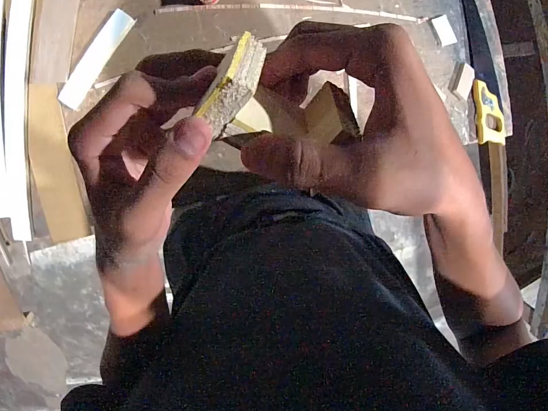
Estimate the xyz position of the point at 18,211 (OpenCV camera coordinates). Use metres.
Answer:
(-0.472, 0.011, 0.537)

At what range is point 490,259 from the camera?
0.21 m

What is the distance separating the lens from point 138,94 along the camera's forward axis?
0.518 feet

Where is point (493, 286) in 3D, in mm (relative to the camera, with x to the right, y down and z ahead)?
(176, 62, 236)

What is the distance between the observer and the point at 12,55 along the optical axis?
45.6cm

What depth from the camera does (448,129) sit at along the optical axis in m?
0.16

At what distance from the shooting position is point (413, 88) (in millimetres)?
145

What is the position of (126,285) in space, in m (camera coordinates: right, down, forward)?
(-0.102, 0.057, 0.229)

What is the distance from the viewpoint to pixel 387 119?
148mm

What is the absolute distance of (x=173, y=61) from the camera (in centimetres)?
18.3

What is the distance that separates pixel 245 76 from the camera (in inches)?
5.70

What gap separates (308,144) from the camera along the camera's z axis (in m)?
0.15
